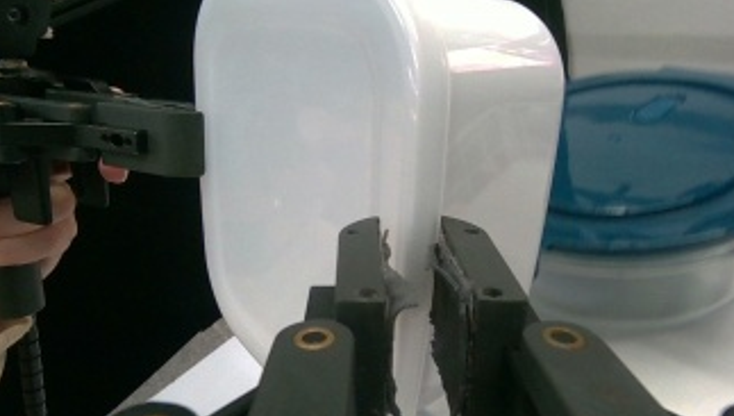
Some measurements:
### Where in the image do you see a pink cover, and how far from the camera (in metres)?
pink cover not visible

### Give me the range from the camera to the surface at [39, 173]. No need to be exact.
about 0.18 m

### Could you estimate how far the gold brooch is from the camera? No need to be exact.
no gold brooch in view

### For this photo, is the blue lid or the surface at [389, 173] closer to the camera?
the surface at [389, 173]

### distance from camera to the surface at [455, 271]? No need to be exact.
about 0.09 m

